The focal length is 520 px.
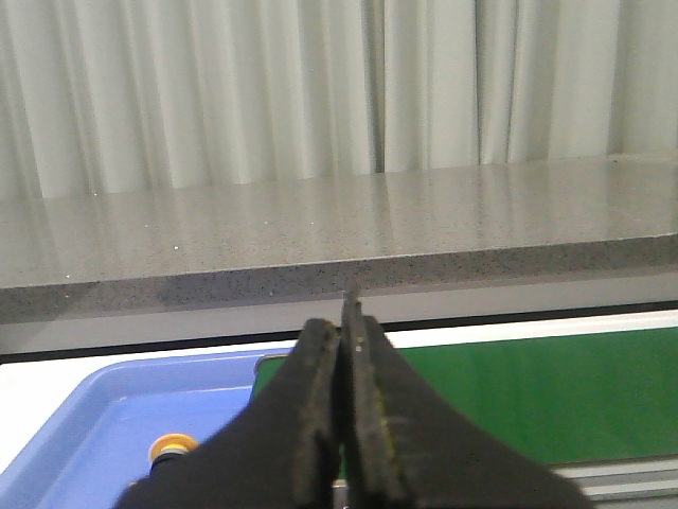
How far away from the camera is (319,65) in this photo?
1.037 m

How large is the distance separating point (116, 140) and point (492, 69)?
771mm

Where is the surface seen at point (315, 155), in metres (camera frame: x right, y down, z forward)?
(-0.051, -0.163, 1.089)

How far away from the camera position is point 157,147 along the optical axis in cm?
108.3

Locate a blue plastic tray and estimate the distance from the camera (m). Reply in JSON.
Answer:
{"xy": [95, 423], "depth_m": 0.476}

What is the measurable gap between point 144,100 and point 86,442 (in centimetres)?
76.8

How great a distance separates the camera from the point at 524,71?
41.03 inches

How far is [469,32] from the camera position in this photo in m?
1.018

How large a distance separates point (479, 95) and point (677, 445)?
2.829ft

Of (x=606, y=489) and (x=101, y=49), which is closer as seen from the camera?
(x=606, y=489)

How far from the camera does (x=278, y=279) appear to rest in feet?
1.942

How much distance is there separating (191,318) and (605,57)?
0.938 m

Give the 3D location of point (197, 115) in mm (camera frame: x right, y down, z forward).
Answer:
(-288, -240, 1063)

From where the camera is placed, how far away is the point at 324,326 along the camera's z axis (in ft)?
0.350

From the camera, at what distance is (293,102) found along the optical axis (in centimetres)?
105.8

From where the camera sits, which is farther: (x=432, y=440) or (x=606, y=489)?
(x=606, y=489)

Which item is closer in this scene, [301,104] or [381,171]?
[301,104]

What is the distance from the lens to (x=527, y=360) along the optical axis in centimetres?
40.4

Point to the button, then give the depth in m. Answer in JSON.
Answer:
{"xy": [173, 448], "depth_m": 0.386}
